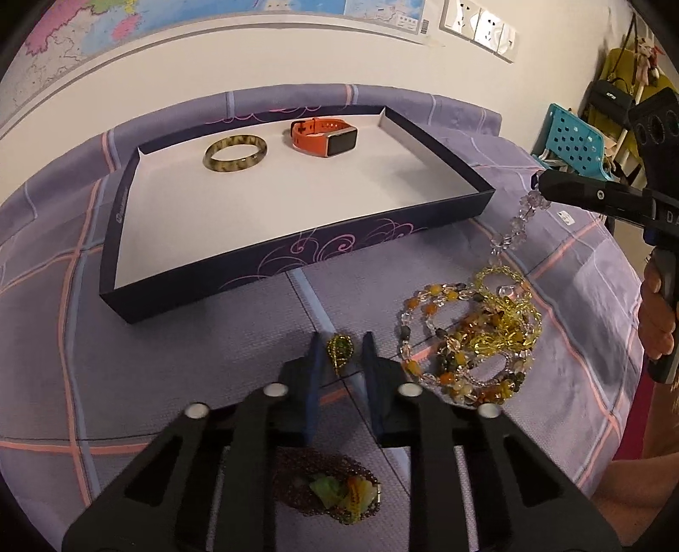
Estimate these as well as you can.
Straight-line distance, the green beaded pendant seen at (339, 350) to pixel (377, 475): 66 mm.
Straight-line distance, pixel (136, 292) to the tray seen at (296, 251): 91 mm.
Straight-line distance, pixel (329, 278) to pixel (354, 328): 35 mm.
